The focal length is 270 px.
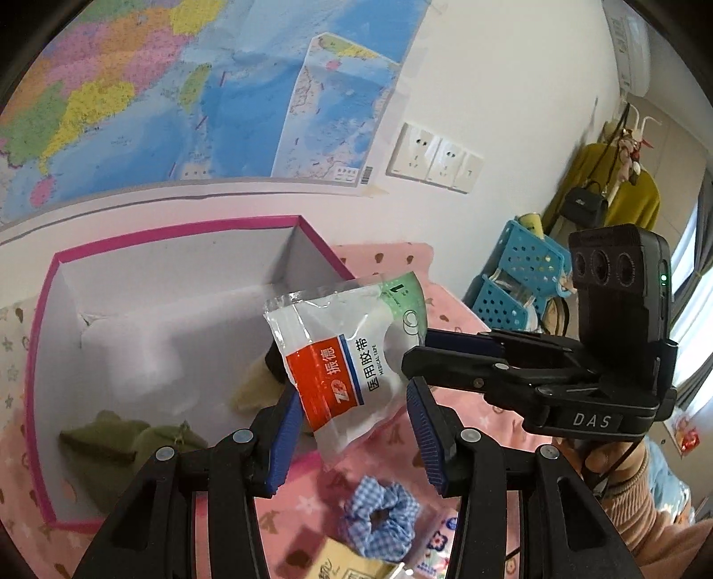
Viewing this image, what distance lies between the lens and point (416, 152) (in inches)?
14.31

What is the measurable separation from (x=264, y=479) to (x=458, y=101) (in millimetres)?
507

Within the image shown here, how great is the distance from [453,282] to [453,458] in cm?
78.6

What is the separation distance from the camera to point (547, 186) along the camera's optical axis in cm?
75.7

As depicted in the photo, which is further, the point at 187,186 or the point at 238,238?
the point at 238,238

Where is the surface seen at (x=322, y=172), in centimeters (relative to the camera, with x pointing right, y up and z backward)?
(-4.5, 17.9, -31.4)

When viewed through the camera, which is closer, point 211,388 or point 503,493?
point 503,493

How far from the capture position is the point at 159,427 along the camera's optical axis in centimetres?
14.6

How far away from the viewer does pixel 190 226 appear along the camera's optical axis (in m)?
0.229

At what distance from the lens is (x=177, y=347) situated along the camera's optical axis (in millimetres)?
247

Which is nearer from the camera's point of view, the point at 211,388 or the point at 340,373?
the point at 340,373

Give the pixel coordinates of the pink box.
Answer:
(40, 356)

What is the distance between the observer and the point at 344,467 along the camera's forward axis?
229 mm

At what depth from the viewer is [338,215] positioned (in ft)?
1.257

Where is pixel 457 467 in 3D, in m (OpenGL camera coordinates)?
(0.029, -0.044, -0.067)

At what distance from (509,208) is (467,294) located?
34.6cm

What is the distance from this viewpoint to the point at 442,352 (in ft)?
0.424

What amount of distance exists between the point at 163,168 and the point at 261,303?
204 millimetres

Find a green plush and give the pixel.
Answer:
[129,438]
